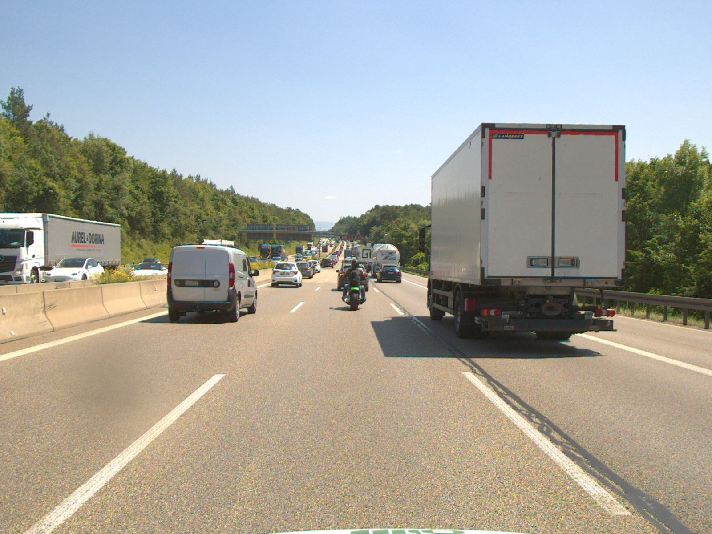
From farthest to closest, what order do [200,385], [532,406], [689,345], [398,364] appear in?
[689,345]
[398,364]
[200,385]
[532,406]

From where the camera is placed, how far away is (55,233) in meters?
42.7

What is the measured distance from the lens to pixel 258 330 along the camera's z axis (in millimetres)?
16374

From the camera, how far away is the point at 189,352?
12.2 meters

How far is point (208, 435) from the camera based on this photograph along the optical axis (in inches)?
256

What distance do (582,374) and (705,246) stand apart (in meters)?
24.4

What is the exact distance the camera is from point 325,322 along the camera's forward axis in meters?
18.7

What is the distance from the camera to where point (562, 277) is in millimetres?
12238

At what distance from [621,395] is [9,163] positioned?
80.9m

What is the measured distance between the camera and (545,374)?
33.7 ft

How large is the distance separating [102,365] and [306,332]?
593 cm

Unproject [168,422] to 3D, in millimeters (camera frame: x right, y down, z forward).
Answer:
(-1794, 1420, 6916)

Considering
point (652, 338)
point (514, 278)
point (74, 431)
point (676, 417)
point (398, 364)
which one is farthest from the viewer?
point (652, 338)

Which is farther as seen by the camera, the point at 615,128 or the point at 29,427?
the point at 615,128

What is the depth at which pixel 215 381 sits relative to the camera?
9296 mm

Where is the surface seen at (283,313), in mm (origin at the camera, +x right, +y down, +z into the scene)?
(-2184, 1328, 21766)

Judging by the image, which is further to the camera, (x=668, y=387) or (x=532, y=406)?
(x=668, y=387)

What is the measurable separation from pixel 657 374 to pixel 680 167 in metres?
28.7

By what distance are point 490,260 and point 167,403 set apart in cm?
625

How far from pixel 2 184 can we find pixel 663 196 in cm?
6314

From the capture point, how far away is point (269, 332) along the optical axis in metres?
15.8

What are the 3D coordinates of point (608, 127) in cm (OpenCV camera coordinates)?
(431, -228, 1220)

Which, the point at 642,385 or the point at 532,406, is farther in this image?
the point at 642,385
